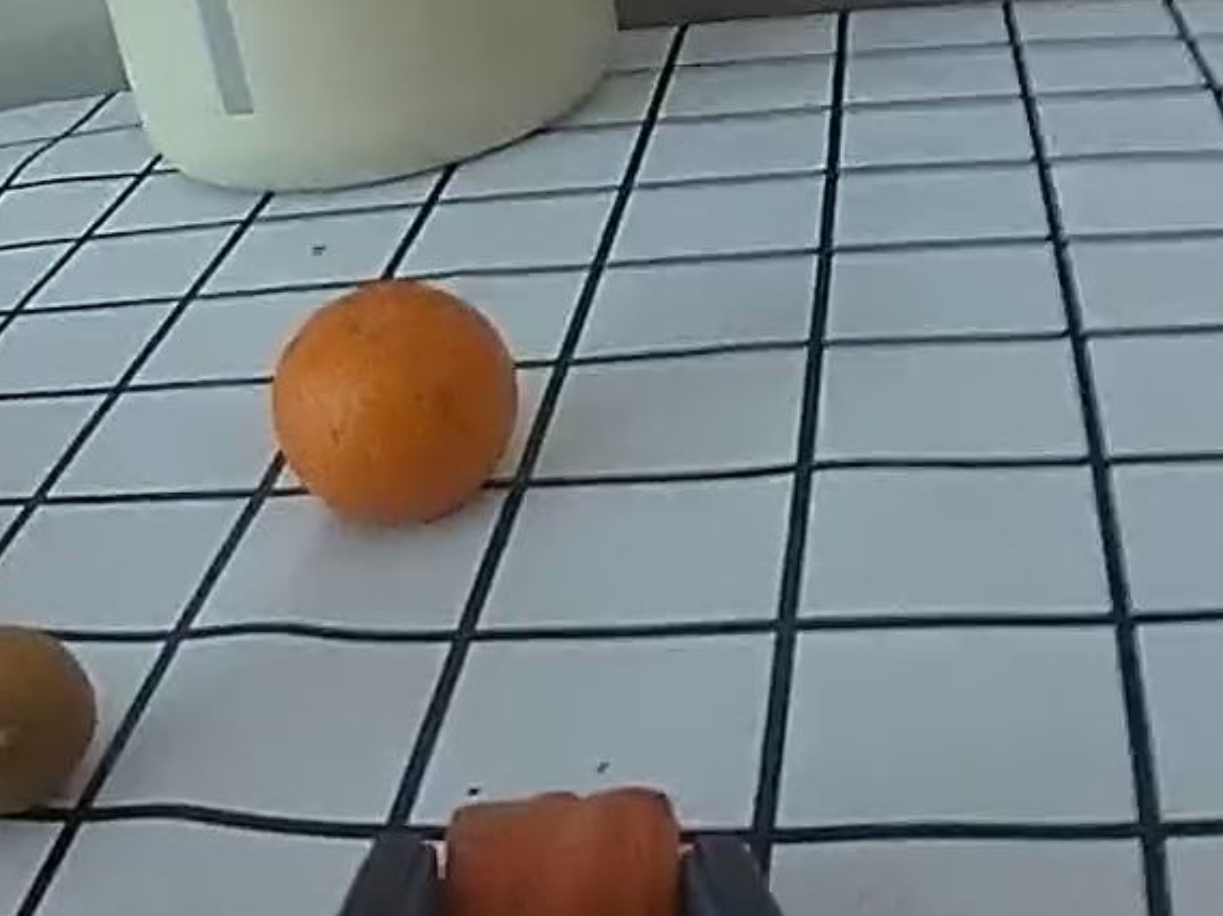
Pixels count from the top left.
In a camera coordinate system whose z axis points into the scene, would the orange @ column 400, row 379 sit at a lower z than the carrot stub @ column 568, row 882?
no
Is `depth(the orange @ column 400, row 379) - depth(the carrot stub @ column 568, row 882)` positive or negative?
positive
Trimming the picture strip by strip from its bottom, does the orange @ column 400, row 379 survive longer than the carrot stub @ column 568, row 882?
yes
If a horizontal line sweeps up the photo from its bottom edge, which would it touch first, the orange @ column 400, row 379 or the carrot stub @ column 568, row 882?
the carrot stub
